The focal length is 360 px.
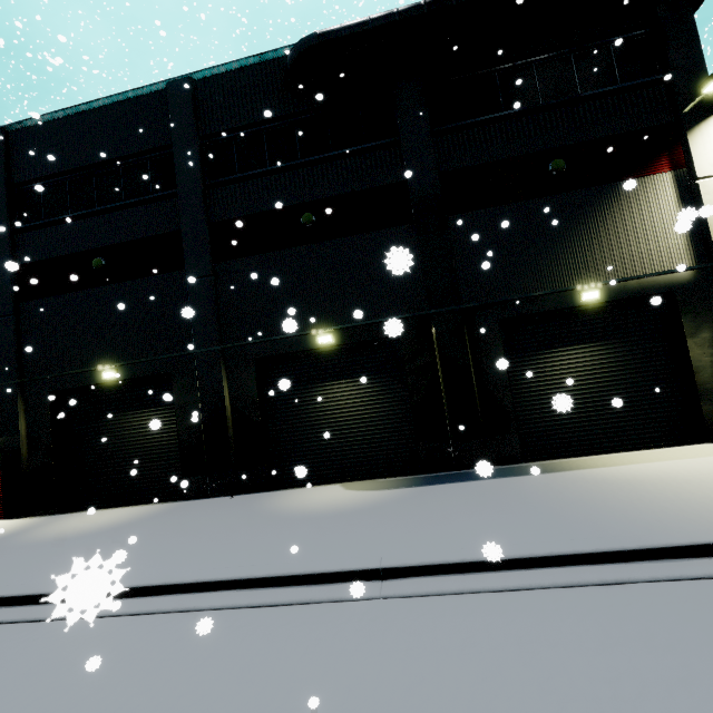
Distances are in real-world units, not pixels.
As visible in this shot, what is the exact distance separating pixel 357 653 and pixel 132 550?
6303 millimetres

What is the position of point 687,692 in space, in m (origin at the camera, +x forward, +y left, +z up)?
(3.22, -2.99, -3.03)

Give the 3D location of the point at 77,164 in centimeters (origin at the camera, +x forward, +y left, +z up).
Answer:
(1359, 1064, 732)

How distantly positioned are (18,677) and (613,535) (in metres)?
8.68

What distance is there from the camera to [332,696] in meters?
3.71

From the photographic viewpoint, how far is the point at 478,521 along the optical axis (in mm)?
6859

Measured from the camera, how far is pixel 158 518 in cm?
1023

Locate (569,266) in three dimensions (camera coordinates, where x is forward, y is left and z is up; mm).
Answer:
(10797, -6461, 2716)

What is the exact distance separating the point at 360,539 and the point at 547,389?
7562 mm

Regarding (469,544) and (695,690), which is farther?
(469,544)

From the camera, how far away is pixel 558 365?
1097 cm

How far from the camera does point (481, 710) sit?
3.32 m

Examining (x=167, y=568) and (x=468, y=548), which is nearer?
(x=468, y=548)

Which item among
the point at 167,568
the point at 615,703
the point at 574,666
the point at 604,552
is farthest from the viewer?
the point at 167,568

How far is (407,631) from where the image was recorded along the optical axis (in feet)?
14.8

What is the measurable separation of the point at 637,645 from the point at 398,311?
29.7 ft

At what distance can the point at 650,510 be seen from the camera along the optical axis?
6289mm

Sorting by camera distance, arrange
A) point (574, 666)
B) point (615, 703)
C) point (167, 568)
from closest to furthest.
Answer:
point (615, 703)
point (574, 666)
point (167, 568)

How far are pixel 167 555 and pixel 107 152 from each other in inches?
565

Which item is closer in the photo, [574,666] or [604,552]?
[574,666]

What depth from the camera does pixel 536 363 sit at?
11062 millimetres

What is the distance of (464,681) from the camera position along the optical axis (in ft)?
12.0

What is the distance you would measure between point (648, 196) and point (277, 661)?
1428 cm
